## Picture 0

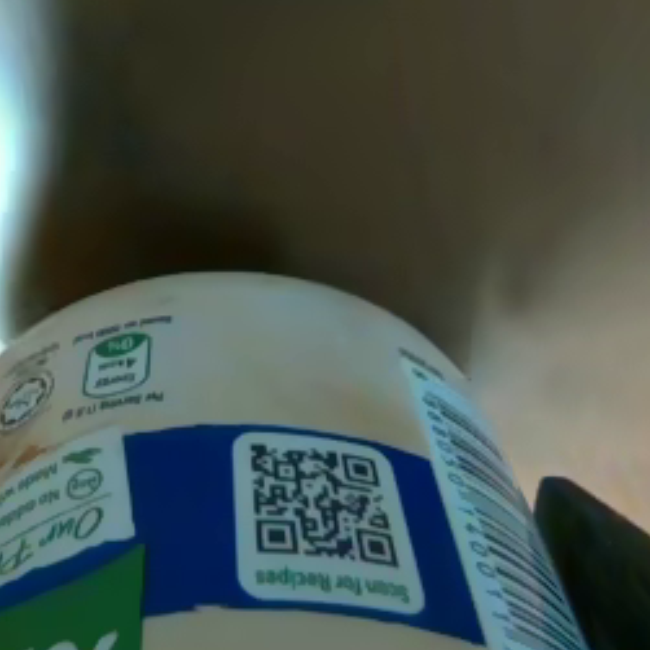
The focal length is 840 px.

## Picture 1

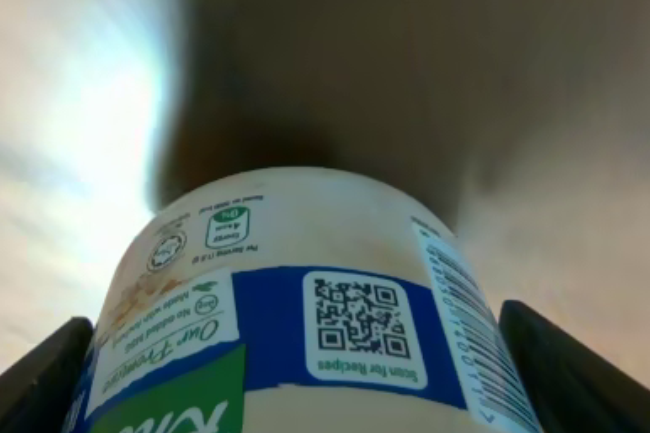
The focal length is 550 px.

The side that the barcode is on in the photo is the right.
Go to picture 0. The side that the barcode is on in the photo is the right.
